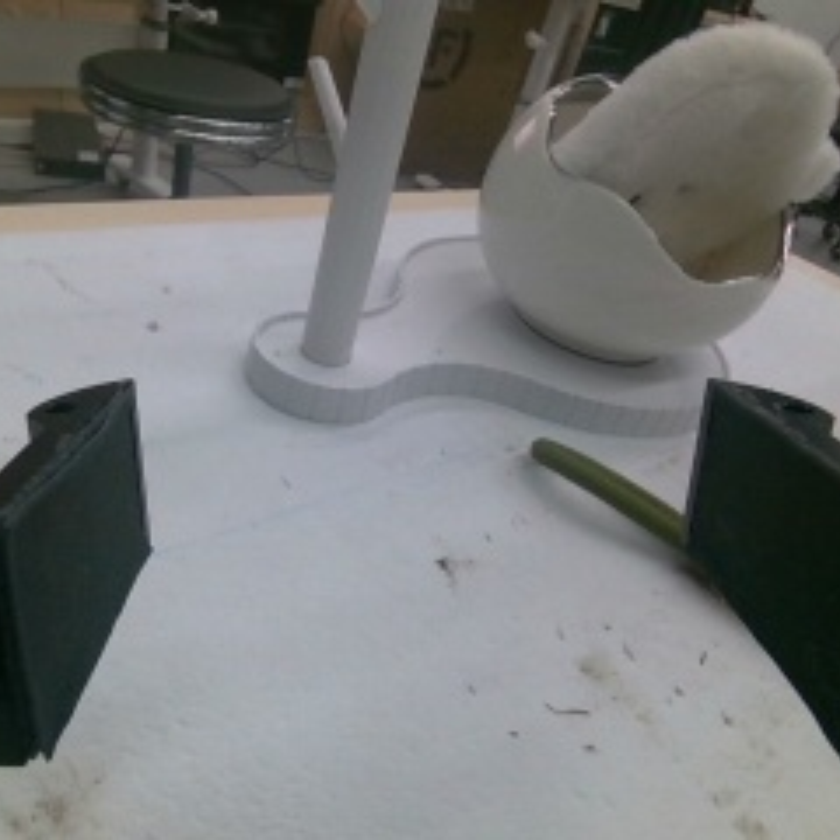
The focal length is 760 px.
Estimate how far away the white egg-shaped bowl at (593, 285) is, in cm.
31.7
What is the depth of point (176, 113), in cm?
101.6
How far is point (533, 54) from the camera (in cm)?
236.3
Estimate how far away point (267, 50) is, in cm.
257.1
